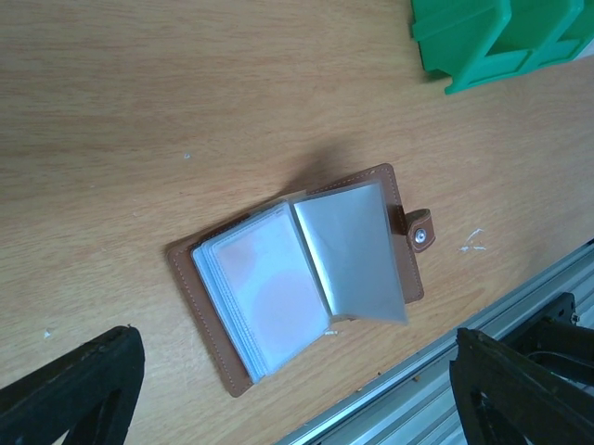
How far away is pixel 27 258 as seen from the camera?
0.170 metres

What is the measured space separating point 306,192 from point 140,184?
0.340ft

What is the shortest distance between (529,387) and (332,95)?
23.7 centimetres

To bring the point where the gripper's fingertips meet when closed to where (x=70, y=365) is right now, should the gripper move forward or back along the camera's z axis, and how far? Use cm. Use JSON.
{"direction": "back", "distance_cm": 2.5}

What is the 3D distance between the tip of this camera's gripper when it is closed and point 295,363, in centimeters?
17.6

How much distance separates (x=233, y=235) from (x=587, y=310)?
1.948 ft

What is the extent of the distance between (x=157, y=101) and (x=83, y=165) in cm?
5.2

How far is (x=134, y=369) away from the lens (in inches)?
3.54

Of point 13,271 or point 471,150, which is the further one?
point 471,150

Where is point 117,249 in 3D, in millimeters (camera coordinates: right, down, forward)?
(-93, 16, 191)

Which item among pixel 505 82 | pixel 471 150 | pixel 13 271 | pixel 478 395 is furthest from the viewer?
pixel 505 82

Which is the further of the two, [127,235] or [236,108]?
[236,108]

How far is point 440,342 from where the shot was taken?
0.354 meters

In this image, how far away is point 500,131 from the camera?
39.6cm

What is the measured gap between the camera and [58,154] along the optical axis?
6.92 inches

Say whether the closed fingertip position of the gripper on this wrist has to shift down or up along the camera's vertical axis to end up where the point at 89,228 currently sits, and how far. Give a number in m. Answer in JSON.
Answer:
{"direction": "up", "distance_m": 0.029}

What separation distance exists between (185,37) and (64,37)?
0.199 feet

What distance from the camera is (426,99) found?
325mm

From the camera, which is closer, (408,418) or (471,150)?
(408,418)

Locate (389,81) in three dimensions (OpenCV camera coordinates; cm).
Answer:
(7.9, -11.5, 29.8)

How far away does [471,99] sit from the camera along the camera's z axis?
0.364 metres

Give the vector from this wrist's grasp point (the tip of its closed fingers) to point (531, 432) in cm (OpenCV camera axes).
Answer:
(4.1, 0.3, -3.3)

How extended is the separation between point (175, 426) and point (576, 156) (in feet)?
1.956

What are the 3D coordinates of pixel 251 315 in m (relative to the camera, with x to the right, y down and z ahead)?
(-0.026, 0.058, 0.221)

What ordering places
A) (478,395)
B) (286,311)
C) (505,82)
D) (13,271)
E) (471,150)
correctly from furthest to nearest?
(505,82) > (471,150) > (286,311) > (13,271) > (478,395)

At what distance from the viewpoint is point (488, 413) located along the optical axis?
80 mm

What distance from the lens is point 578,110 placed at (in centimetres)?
50.9
